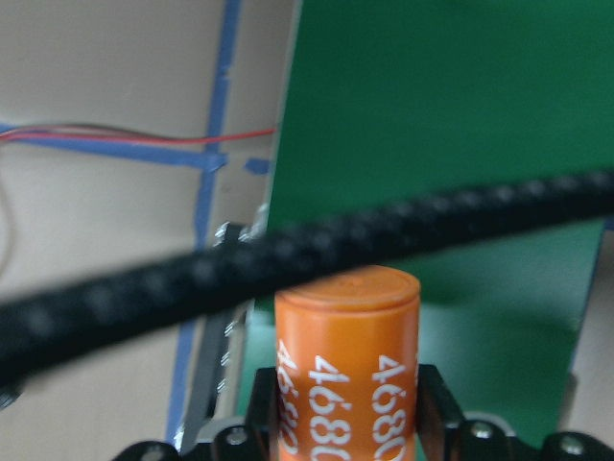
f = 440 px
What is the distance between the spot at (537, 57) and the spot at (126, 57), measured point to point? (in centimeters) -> 21.8 cm
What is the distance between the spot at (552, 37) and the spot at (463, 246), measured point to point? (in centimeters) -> 9.4 cm
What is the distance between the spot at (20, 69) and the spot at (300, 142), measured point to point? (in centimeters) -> 19.3 cm
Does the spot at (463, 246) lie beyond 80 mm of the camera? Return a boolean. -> True
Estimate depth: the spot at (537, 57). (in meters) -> 0.186 m
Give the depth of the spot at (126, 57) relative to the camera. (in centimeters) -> 26.1 cm
